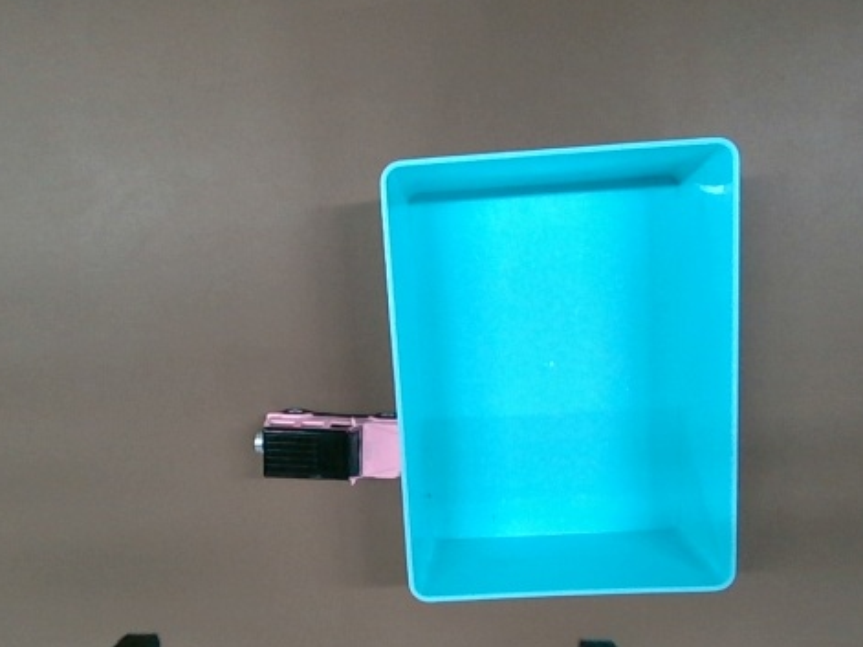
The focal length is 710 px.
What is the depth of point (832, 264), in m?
0.584
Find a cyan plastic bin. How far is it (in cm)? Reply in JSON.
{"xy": [567, 279], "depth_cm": 59.8}
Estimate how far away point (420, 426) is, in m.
0.608
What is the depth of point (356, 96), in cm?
58.3
